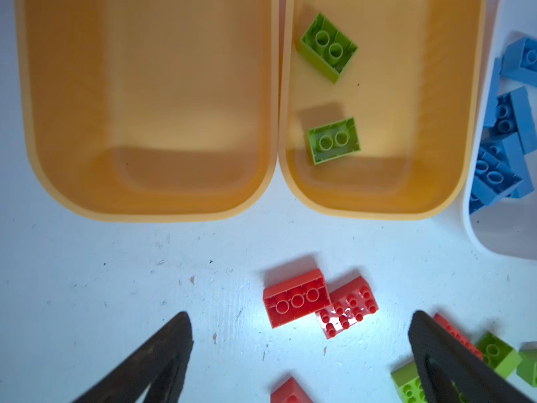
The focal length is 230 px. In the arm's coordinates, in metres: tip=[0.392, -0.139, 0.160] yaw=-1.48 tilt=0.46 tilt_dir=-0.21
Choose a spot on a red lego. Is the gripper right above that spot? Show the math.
Red lego: pixel (298, 297)
Spot straight below the gripper: (278, 244)
Gap right in the image ≈ 0.018 m
Gap up in the image ≈ -0.048 m
Image right, in the arm's axes = (cos(yaw), sin(yaw)) = (cos(-1.48), sin(-1.48)) = (0.091, -0.996)
Image up, in the arm's axes = (-sin(yaw), cos(yaw)) = (0.996, 0.091)
Move = gap right × image right + gap up × image up = 0.018 × (0.091, -0.996) + (-0.048) × (0.996, 0.091) = (-0.046, -0.022) m
Goal = tip + move = (0.392, -0.139) + (-0.046, -0.022) = (0.346, -0.161) m
Distance to move = √((-0.046)² + (-0.022)²) = 0.051 m
Lined up (within 0.02 m)? 0.051 ≥ 0.02, so no
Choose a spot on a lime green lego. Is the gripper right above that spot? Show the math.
Lime green lego: pixel (325, 46)
Spot straight below the gripper: (278, 244)
Gap right in the image ≈ 0.041 m
Gap up in the image ≈ 0.179 m
Image right, in the arm's axes = (cos(yaw), sin(yaw)) = (cos(-1.48), sin(-1.48)) = (0.091, -0.996)
Image up, in the arm's axes = (-sin(yaw), cos(yaw)) = (0.996, 0.091)
Move = gap right × image right + gap up × image up = 0.041 × (0.091, -0.996) + 0.179 × (0.996, 0.091) = (0.182, -0.025) m
Goal = tip + move = (0.392, -0.139) + (0.182, -0.025) = (0.574, -0.164) m
Distance to move = √(0.182² + (-0.025)²) = 0.184 m
Lined up (within 0.02 m)? 0.184 ≥ 0.02, so no
